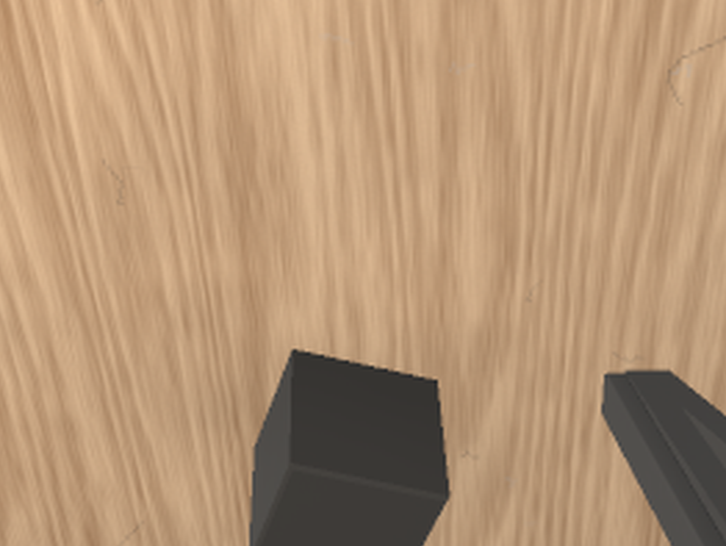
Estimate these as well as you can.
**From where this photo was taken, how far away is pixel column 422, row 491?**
Roughly 25.6 centimetres.

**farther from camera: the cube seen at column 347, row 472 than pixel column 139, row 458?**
no

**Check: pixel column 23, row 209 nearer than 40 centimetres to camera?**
yes

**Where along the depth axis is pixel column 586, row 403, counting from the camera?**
Its depth is about 28.8 centimetres.

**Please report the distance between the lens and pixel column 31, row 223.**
25.0 centimetres, roughly.

